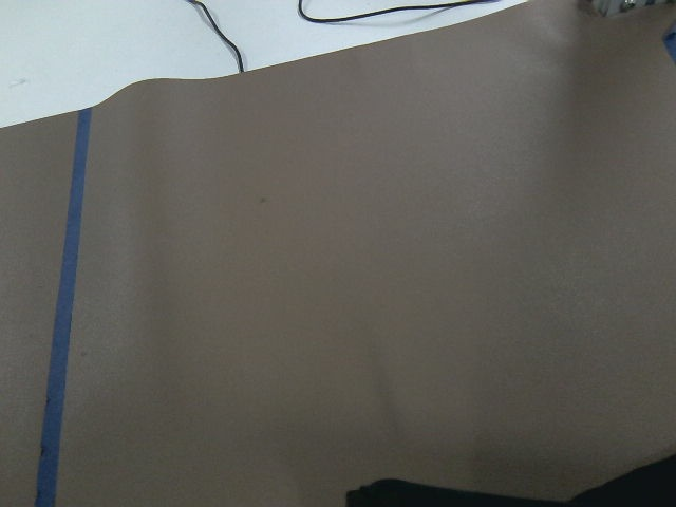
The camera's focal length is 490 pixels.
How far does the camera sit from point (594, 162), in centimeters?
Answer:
I'd say 28.4 centimeters.
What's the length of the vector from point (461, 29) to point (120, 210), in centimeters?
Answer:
Around 26.4 centimeters.
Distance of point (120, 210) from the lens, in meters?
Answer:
0.309 meters.
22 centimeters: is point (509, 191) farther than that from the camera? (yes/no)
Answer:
yes
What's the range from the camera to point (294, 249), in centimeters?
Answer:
That's 28.1 centimeters.
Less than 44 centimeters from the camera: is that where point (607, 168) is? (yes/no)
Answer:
yes
